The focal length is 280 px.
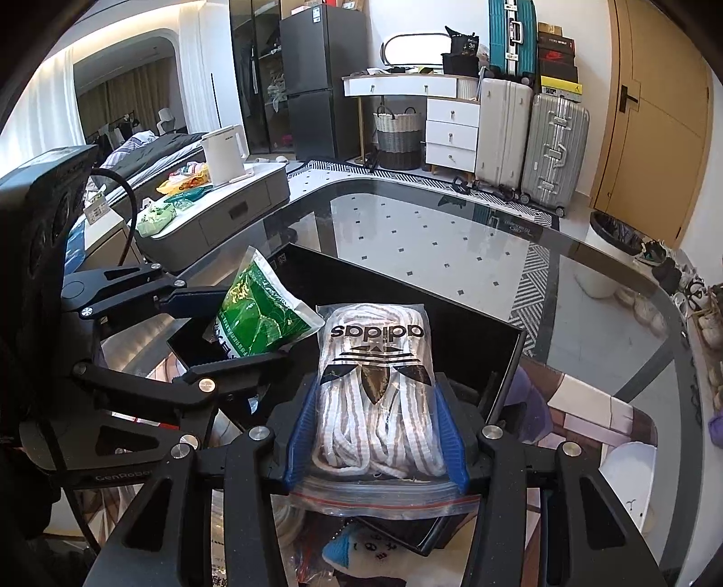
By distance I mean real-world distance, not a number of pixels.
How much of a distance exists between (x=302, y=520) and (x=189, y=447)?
104 millimetres

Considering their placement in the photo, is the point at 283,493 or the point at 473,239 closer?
the point at 283,493

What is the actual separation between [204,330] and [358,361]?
0.373 ft

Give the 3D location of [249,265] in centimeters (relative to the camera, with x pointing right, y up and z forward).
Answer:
(-7.5, 2.8, 15.2)

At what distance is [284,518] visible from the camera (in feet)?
0.386

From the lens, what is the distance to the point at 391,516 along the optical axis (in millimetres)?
80

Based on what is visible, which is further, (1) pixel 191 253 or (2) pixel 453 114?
(2) pixel 453 114

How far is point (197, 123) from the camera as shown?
2164 millimetres

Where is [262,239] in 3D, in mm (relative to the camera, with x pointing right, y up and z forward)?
(-159, 104, 362)

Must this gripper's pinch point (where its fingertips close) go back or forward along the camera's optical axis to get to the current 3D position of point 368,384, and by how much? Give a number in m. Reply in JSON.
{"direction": "back", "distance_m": 0.020}

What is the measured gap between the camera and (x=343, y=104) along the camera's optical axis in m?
1.663

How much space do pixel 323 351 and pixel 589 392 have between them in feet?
0.712

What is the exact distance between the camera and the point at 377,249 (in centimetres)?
33.3

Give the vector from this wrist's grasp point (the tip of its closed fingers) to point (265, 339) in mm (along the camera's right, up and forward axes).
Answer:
(-56, 23, 1)

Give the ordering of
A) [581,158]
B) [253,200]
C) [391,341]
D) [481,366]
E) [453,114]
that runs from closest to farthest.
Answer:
[391,341], [481,366], [253,200], [581,158], [453,114]

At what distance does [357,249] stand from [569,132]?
154.6 cm

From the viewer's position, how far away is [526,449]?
7.2 cm

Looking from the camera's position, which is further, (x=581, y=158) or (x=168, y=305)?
(x=581, y=158)

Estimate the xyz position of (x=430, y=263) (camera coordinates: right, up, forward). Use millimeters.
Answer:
(65, 57, 314)

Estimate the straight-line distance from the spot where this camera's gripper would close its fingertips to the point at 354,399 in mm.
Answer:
26

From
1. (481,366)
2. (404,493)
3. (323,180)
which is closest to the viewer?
(404,493)

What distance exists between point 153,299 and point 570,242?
0.503 meters

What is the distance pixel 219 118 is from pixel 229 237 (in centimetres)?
275.0

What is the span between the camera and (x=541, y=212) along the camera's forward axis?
1365 millimetres

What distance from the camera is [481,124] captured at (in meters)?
1.275

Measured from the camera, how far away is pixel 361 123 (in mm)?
1802

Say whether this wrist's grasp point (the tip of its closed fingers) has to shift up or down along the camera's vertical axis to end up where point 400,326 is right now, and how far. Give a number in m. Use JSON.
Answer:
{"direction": "up", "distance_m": 0.030}
